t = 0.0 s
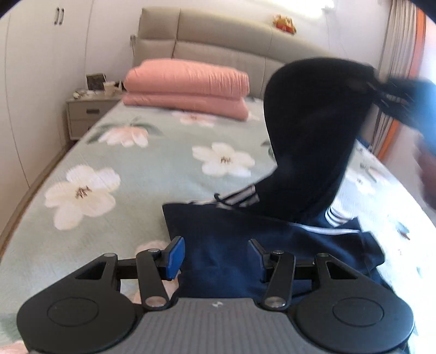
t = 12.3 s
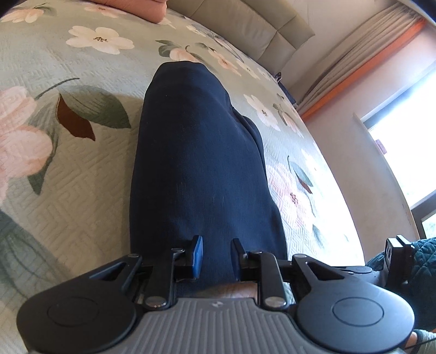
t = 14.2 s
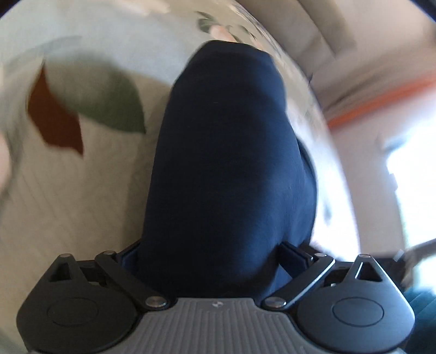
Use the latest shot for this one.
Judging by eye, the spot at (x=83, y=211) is 11.1cm from the camera.
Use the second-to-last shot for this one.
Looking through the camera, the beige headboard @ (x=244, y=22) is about 102.5cm away.
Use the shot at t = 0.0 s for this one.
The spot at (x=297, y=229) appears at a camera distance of 37.6cm.
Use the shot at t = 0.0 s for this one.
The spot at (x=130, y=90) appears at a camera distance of 79.1cm.
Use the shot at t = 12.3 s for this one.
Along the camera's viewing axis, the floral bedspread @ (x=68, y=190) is 16.3cm out.
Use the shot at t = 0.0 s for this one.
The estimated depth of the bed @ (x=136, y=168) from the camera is 47.3cm.
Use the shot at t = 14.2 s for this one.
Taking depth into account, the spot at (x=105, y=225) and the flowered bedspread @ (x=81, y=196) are 2.5cm apart.
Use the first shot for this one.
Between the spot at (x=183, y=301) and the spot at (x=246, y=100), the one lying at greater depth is the spot at (x=246, y=100).
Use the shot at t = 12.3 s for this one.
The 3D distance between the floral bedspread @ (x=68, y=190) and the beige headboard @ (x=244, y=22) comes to 150.7cm.
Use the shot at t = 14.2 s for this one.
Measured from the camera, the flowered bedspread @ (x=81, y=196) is 11.2cm away.
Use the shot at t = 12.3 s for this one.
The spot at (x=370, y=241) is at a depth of 130.3cm.
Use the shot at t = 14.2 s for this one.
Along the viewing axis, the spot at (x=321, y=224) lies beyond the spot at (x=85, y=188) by 27.8cm.
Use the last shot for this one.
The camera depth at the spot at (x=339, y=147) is 156.4cm.
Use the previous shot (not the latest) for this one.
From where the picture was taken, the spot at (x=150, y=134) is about 17.4cm away.
